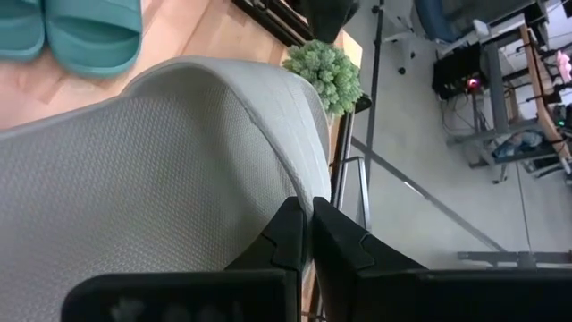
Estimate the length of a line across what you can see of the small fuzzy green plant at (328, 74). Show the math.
True size ≈ 12.9 cm
Opposite edges: (301, 46), (354, 102)
Apparent size = √((354 - 301)² + (102 - 46)²) = 77 px
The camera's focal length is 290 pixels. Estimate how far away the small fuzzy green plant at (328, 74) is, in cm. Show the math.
Depth = focal length × true size / apparent size = 290 × 12.9 / 77 = 48.6 cm
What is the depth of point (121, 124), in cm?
12.1
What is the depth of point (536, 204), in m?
4.704
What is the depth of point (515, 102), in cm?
296.6
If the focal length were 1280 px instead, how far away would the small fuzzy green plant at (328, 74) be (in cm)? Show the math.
Depth = focal length × true size / apparent size = 1280 × 12.9 / 77 = 214.4 cm
